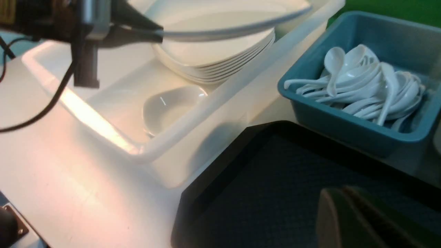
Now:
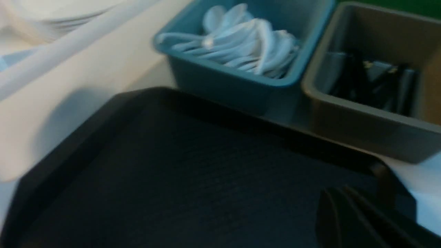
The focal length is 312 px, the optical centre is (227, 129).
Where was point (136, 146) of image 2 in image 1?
[260, 178]
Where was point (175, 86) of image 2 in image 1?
[297, 121]
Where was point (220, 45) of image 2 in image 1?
[342, 88]
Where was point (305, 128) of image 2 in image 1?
[429, 181]
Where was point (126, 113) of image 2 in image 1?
[254, 146]
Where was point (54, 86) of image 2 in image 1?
[205, 129]
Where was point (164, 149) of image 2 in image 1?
[284, 184]
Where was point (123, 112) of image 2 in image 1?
[251, 146]
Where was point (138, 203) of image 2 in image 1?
[262, 233]
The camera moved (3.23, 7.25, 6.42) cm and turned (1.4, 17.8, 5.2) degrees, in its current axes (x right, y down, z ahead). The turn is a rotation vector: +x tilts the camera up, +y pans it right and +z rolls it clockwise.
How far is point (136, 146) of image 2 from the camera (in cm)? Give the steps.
Match in image 1: (260, 178)
Lens distortion: small
Without the rotation = (260, 178) rotated by (-1.4, -17.8, -5.2) degrees = (167, 188)
Parallax in y = 188 − 146 = 42 px
Pixels from centre = 188 − 129 = 59 px
Depth = (focal length × move down − pixels from centre × move ahead) / parallax = (312 × 7.25 − 59 × 6.42) / 42 = (2262 − 378.78) / 42 = 1883.22 / 42 = 44.8 cm
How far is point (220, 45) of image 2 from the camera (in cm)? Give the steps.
Match in image 1: (342, 88)
Lens distortion: small
Without the rotation = (342, 88) rotated by (-1.4, -17.8, -5.2) degrees = (237, 93)
Parallax in y = 93 − 45 = 48 px
Pixels from centre = 93 − 129 = -36 px
Depth = (focal length × move down − pixels from centre × move ahead) / parallax = (312 × 7.25 − (-36) × 6.42) / 48 = (2262 − (-231.12)) / 48 = 2493.12 / 48 = 51.9 cm
